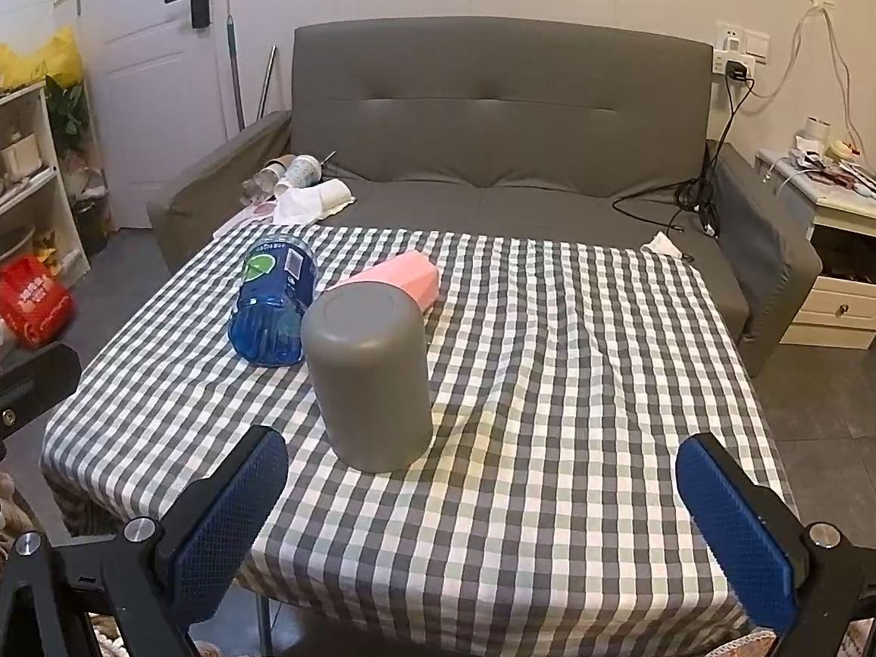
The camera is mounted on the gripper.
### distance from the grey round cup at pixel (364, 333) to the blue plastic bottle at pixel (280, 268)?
16.1 cm

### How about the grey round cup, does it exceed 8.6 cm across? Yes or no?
no

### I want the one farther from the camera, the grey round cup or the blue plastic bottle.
the blue plastic bottle

